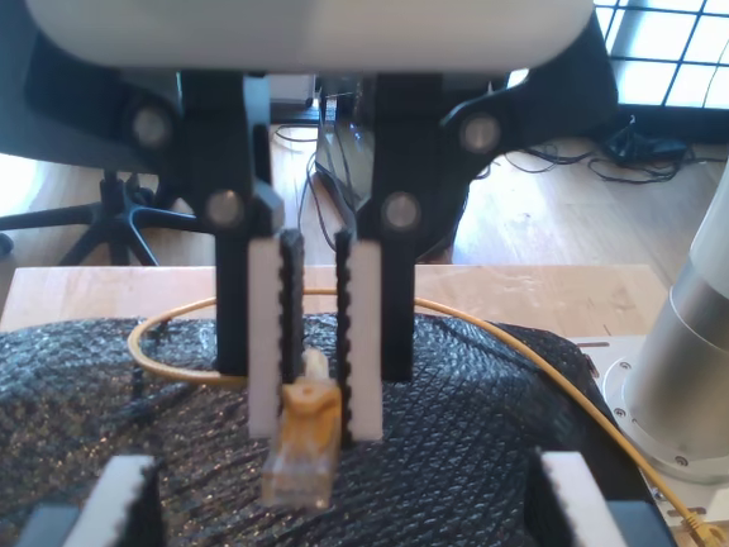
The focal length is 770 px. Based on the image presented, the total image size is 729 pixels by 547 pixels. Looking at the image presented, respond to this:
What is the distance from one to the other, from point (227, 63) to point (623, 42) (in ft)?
8.520

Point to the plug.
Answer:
(301,458)

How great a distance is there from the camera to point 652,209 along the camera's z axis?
89.85 inches

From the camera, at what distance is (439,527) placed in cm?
43.2

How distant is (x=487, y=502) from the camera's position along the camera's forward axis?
448mm

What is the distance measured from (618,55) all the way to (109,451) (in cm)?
239.8

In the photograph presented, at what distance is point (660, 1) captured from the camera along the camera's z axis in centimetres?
238.3

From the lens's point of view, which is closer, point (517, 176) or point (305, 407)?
point (305, 407)

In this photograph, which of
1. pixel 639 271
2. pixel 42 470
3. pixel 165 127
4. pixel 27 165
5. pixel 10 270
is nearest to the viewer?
pixel 165 127

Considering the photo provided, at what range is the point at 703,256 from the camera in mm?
518

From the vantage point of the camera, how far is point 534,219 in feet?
7.106

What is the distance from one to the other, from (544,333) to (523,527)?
17.9 centimetres

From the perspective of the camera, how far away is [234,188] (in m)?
0.141

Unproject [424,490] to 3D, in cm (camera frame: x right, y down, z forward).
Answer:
(3.5, 12.6, 44.8)

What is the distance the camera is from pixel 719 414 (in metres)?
0.552

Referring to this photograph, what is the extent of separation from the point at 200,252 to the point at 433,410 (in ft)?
4.489

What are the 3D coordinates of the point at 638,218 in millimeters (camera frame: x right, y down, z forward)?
(789, -158, 2237)

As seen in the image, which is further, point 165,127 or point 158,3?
point 165,127
